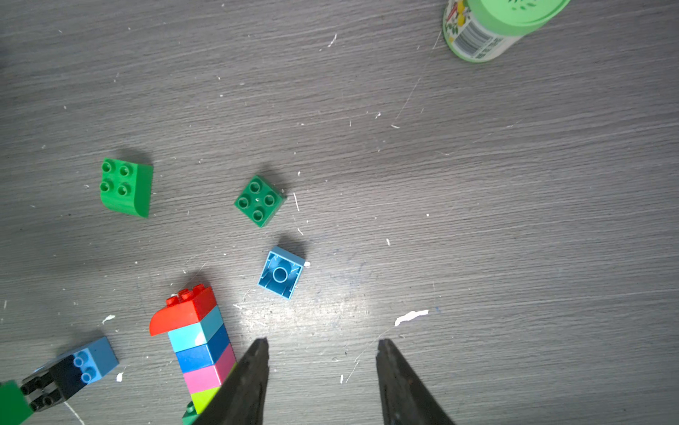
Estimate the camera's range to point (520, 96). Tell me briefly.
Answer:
Along the camera's viewing axis, point (520, 96) is 8.1 inches out.
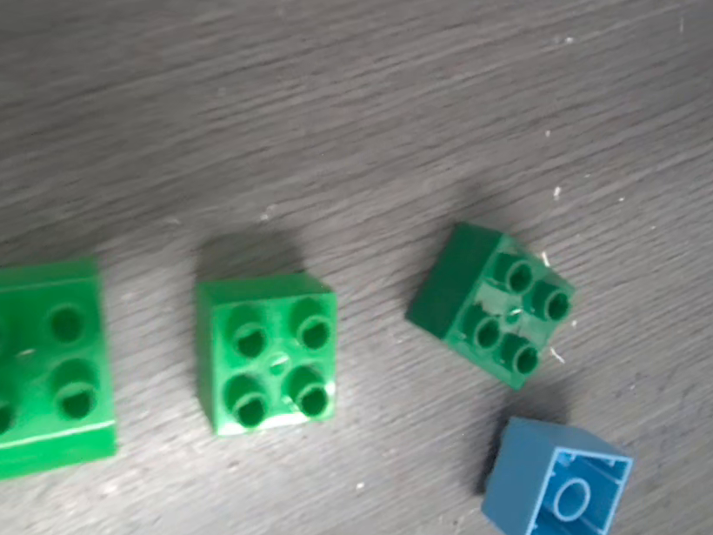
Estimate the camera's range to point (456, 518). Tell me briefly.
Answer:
Along the camera's viewing axis, point (456, 518) is 8.1 inches out.
